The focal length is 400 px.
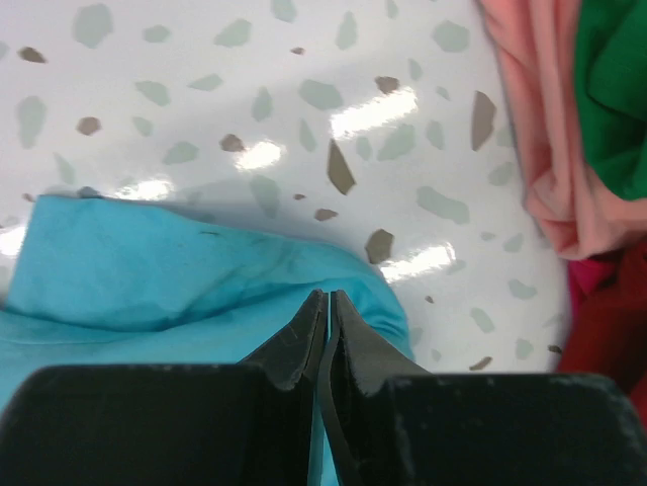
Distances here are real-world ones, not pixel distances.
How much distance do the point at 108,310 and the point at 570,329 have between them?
0.840 feet

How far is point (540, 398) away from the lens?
0.105 ft

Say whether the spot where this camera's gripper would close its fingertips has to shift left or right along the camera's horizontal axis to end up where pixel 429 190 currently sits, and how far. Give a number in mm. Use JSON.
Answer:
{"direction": "right", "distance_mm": 51}

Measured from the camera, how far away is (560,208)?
0.611ft

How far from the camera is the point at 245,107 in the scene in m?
0.186

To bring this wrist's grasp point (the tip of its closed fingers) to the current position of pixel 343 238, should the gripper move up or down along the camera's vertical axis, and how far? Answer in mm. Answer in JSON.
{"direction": "up", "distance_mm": 23}

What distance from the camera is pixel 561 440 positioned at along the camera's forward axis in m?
0.030

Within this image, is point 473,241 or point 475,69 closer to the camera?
point 475,69

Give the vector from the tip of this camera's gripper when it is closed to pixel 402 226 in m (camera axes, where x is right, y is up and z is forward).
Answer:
(0.038, 0.030, 0.058)

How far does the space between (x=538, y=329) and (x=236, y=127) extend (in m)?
0.200

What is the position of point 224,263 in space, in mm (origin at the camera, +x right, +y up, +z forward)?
(-53, -7, 199)

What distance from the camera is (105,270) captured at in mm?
199

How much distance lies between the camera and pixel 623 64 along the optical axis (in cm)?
14.6

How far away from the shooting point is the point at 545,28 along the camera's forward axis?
162 mm

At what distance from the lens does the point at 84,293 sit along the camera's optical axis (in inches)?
7.85

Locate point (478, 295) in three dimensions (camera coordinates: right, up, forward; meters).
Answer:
(0.082, -0.026, 0.221)

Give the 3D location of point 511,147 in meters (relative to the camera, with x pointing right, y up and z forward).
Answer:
(0.091, 0.052, 0.201)

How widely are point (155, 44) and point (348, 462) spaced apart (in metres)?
0.188

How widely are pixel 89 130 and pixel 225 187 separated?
0.220 feet

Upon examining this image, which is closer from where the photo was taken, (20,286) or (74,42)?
(74,42)

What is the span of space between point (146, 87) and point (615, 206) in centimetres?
22.3

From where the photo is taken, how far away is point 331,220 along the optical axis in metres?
0.203

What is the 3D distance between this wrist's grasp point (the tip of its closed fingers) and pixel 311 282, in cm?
5.7

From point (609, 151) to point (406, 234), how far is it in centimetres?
9.4

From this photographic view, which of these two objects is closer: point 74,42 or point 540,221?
point 74,42
